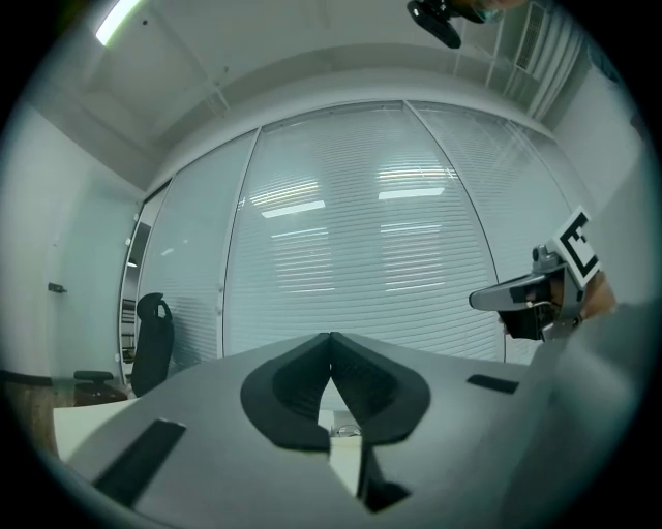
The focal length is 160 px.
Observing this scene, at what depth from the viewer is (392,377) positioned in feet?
0.183

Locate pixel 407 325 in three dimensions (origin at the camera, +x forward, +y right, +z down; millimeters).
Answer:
(455, 248, 208)

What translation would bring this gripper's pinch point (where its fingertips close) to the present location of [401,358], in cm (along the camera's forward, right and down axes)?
(-4.0, 2.9, -0.3)

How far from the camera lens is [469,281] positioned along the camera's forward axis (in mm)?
452

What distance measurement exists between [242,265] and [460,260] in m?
0.872

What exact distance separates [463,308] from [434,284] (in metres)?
0.140

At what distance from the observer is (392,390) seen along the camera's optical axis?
54 millimetres

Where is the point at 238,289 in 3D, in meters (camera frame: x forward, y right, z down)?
(0.595, -0.385, 0.117)

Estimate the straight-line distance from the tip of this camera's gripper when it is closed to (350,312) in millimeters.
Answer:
411

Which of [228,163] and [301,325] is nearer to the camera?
[301,325]

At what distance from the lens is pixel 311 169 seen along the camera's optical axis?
710 millimetres

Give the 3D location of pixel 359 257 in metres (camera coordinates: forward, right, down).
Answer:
(0.546, 0.103, -0.015)

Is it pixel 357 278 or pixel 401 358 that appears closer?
pixel 401 358

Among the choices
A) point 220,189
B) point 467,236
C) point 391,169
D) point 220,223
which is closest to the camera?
point 467,236

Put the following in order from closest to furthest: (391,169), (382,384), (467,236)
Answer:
(382,384), (467,236), (391,169)

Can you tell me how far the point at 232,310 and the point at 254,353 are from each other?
25.14 inches

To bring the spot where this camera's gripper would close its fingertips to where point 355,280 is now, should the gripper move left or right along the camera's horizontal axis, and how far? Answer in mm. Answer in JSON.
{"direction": "right", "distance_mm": 77}

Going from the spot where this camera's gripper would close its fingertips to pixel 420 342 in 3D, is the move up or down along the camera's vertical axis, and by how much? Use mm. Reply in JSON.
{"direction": "down", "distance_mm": 208}

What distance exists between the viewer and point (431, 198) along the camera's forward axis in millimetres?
561

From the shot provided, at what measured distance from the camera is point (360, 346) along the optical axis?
0.084 meters

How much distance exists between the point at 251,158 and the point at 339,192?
699 millimetres

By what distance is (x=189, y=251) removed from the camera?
0.722 m

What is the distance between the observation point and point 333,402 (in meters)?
0.416

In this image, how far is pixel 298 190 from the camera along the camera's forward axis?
0.683 metres

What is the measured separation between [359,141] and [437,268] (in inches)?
29.88

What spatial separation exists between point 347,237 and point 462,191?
582 millimetres
